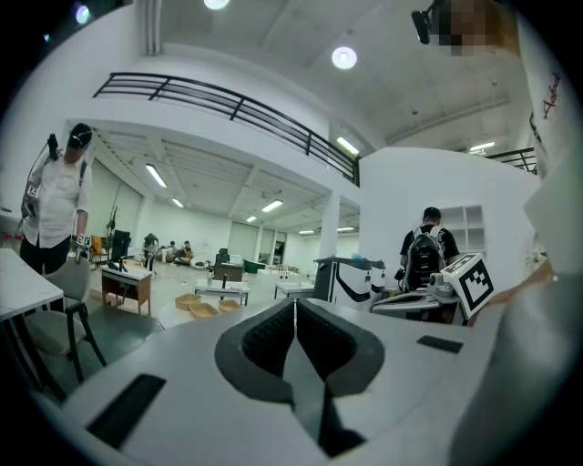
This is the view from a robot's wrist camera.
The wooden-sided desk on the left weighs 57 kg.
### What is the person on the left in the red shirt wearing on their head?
The person on the left is wearing a white shirt, not a red one, and has a dark cap on.

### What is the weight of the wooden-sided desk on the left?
The desk weighs 57 kg.

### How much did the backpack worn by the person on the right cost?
Can't tell from the photo.

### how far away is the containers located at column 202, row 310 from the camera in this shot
2.0 ft

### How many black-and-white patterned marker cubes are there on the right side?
Just one.

